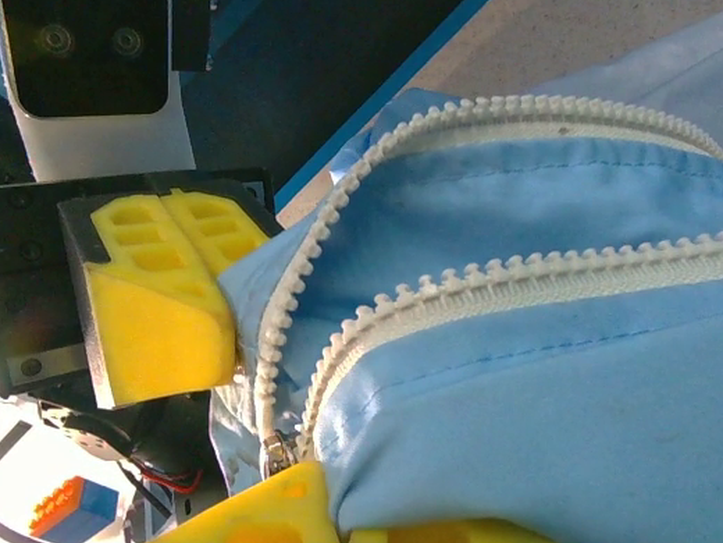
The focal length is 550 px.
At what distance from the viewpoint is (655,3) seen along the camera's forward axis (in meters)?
0.451

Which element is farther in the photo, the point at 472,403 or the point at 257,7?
the point at 257,7

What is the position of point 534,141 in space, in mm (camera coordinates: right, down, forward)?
(29, -22, 94)

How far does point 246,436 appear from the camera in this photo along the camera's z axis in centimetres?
11.6

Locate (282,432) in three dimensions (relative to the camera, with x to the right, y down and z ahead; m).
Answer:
(-0.015, 0.030, 0.099)

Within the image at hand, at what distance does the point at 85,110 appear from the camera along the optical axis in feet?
0.502

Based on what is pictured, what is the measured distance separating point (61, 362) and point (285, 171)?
0.598 meters

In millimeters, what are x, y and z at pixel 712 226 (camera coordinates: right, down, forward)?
(52, -7, 82)

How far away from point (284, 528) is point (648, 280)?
0.059 metres

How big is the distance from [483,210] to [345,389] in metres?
0.040

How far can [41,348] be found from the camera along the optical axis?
16.2cm

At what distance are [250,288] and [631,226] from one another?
0.225 ft

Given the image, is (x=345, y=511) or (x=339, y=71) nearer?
(x=345, y=511)

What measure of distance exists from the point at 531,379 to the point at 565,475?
12 mm

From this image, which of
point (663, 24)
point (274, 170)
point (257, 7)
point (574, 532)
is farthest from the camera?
point (274, 170)

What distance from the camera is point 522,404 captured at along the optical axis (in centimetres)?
6.6

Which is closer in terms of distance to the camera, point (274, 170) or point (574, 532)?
point (574, 532)

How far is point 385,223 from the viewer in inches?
3.88

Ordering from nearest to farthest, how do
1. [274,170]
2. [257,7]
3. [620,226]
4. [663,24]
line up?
[620,226] < [663,24] < [257,7] < [274,170]

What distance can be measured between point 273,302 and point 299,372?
0.044 ft

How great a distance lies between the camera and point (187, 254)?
0.125 metres

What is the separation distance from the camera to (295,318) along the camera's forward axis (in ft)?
0.321

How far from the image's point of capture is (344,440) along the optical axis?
2.80 inches
